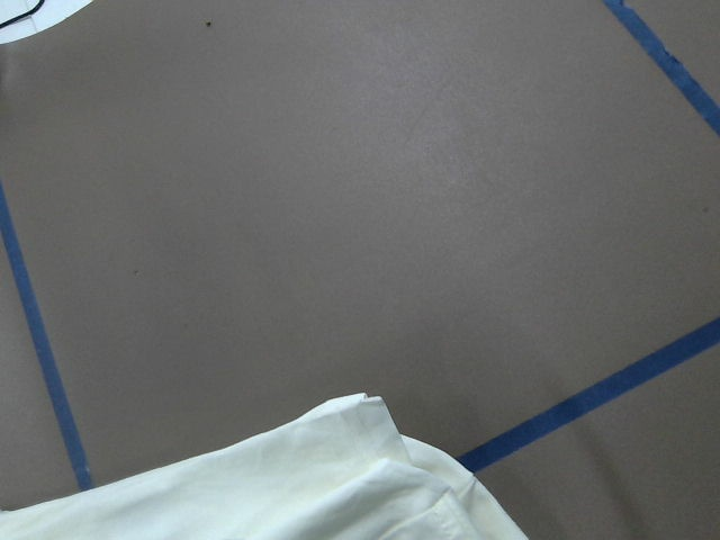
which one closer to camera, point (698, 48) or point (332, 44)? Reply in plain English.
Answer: Depth-wise, of point (698, 48) and point (332, 44), the nearer is point (698, 48).
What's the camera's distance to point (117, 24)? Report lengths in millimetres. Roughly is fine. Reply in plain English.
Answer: The camera is separated from point (117, 24) by 376 millimetres.
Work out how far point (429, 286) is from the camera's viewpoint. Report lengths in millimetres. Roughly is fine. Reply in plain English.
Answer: Measured from the camera, point (429, 286) is 282 millimetres away.
